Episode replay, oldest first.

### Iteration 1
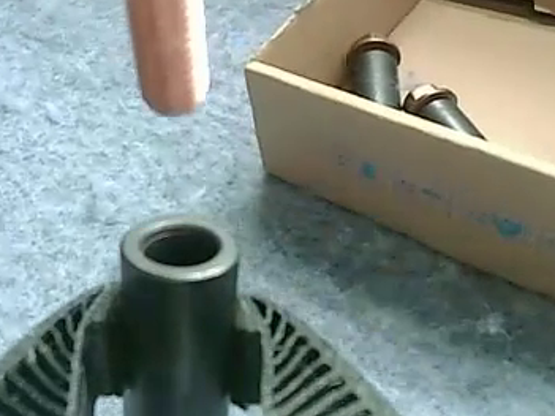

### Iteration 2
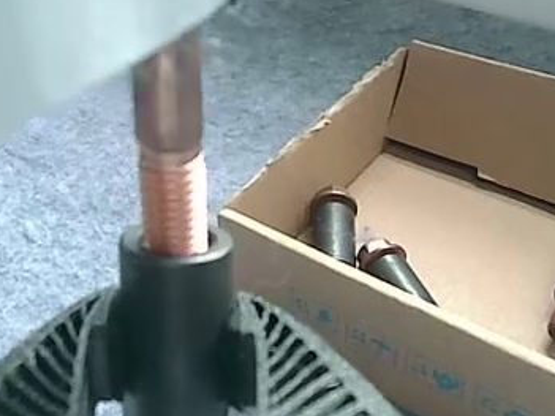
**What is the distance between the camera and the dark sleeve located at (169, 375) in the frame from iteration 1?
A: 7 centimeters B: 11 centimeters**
B

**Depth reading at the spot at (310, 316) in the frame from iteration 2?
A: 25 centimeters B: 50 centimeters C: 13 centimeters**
A

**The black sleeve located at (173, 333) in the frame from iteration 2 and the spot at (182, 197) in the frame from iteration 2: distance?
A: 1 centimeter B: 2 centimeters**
B

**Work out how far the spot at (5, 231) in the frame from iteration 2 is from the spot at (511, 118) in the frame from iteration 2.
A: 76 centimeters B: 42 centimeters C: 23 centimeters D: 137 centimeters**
C

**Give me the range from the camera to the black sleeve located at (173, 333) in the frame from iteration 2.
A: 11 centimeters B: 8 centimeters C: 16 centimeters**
A

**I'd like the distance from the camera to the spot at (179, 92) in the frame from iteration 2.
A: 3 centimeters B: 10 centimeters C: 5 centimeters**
B

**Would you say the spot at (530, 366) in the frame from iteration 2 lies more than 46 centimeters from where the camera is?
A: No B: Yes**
A

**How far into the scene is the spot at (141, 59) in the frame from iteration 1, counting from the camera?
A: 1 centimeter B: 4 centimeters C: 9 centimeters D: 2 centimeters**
C

